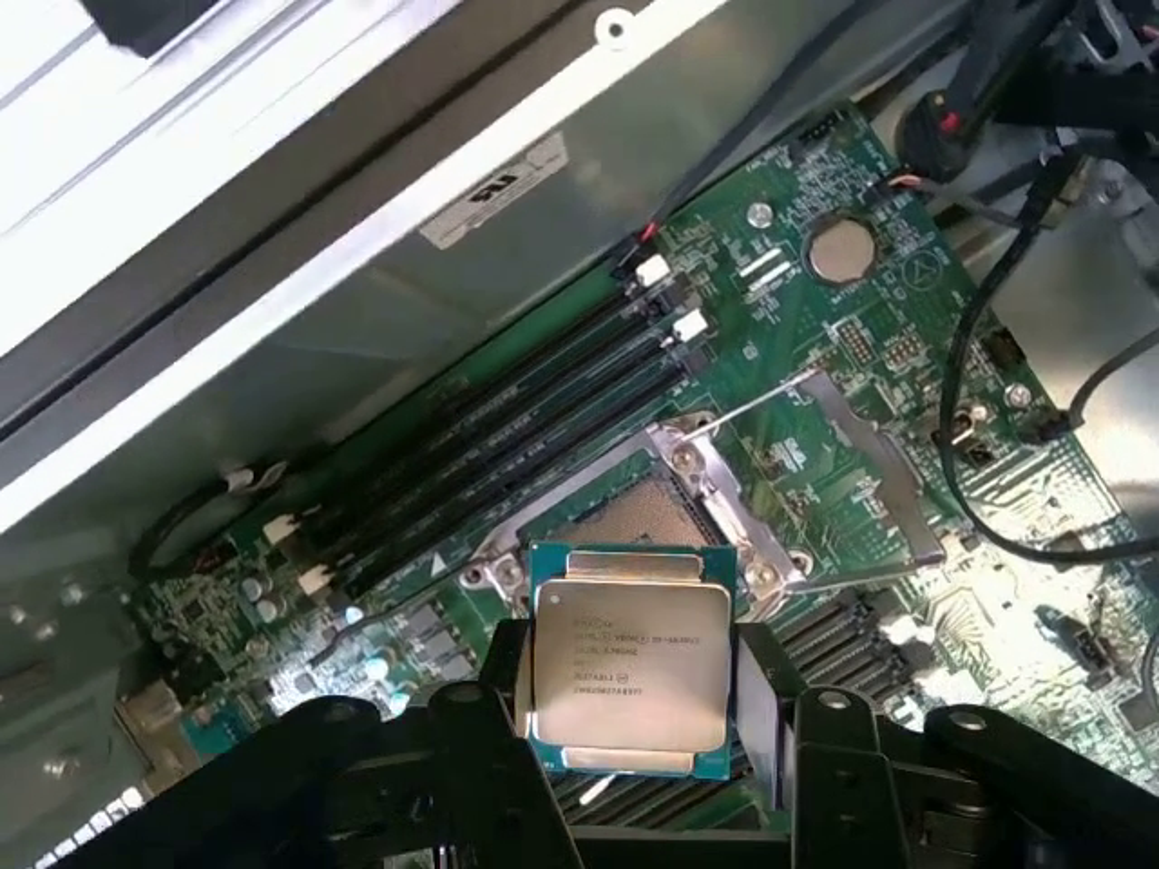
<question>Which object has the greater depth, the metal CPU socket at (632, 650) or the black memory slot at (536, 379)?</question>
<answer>The black memory slot.</answer>
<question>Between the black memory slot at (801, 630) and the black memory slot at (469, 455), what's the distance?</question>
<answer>12.6 centimetres.</answer>
